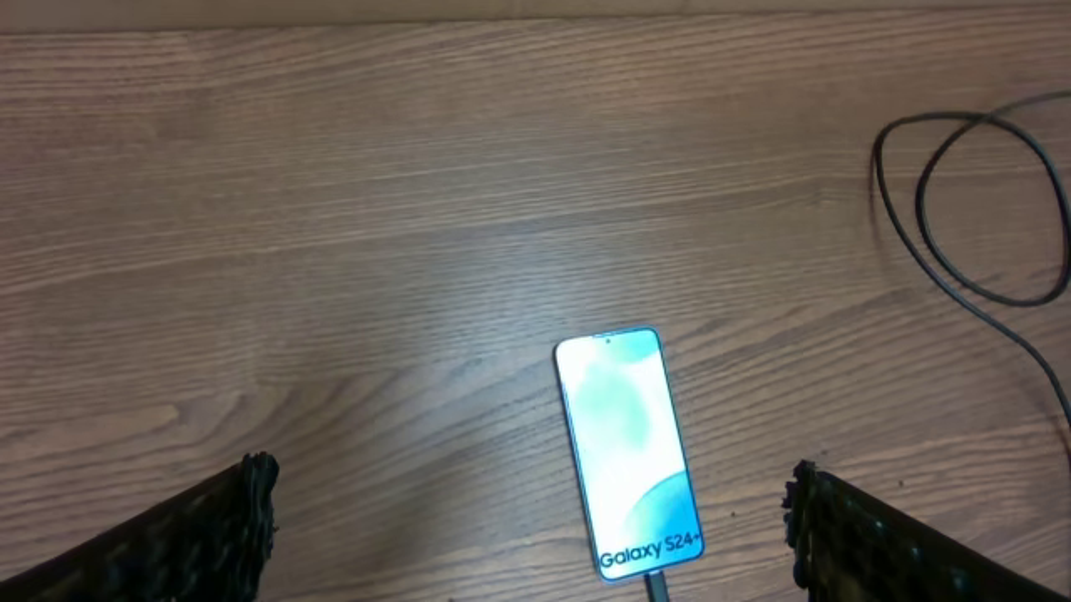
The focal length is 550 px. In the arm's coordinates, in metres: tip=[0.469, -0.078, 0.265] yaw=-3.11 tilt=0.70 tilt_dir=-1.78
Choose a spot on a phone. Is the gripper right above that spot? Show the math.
Phone: pixel (645, 527)
Spot straight below the gripper: (454, 441)
Error right in the picture ≈ 0.125 m
Error up in the picture ≈ -0.054 m
Picture right, in the arm's axes = (cos(yaw), sin(yaw)) = (cos(-3.11), sin(-3.11)) = (-1.000, -0.032)
Picture up, in the arm's axes = (-sin(yaw), cos(yaw)) = (0.032, -1.000)
Move = error right × picture right + error up × picture up = 0.125 × (-1.000, -0.032) + (-0.054) × (0.032, -1.000) = (-0.127, 0.050) m
Target = tip + move = (0.469, -0.078) + (-0.127, 0.050) = (0.342, -0.028) m
Distance to move = √((-0.127)² + 0.050²) = 0.136 m
Lined up (within 0.02 m)? 0.136 ≥ 0.02, so no
